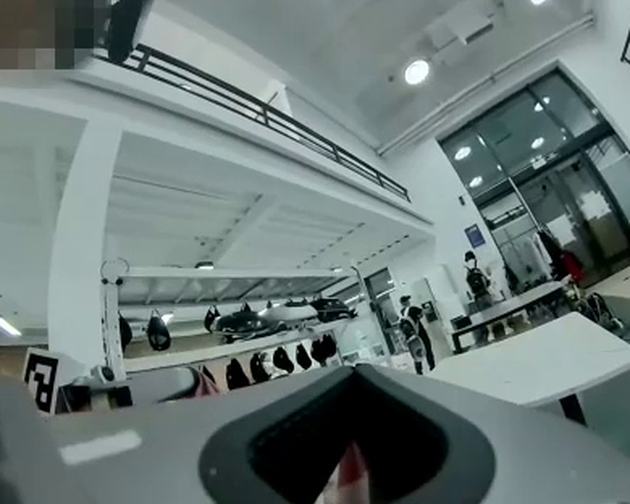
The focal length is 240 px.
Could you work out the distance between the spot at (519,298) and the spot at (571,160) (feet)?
13.3 ft
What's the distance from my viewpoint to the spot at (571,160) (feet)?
10.2 ft
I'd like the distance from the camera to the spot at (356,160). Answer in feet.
13.3 ft
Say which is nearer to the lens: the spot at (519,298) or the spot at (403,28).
the spot at (519,298)
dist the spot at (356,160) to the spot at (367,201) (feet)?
4.4 ft
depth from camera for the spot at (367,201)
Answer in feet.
10.1 ft
